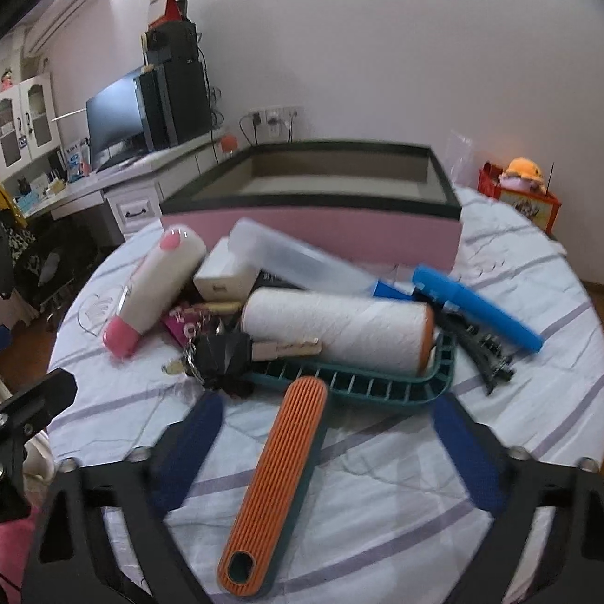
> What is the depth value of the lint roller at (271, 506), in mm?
89 mm.
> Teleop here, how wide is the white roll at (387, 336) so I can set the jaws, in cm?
3.5 cm.
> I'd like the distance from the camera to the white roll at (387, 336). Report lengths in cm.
13.3 cm.
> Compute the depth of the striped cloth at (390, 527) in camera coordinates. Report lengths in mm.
96 mm.
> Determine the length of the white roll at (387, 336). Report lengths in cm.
10.1 cm.
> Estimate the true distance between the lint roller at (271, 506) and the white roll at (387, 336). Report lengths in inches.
3.6 in.
